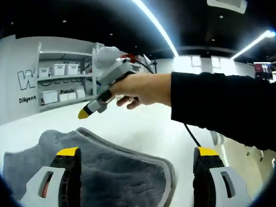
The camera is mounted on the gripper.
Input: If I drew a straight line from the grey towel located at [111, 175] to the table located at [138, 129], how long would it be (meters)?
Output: 0.22 m
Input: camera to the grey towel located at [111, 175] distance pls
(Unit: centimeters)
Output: 13 cm
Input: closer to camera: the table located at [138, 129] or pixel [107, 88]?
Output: pixel [107, 88]
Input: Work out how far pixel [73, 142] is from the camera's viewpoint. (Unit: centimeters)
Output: 22 cm
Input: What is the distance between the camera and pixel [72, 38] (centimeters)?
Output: 201 cm
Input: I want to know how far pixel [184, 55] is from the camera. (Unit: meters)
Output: 4.75 m
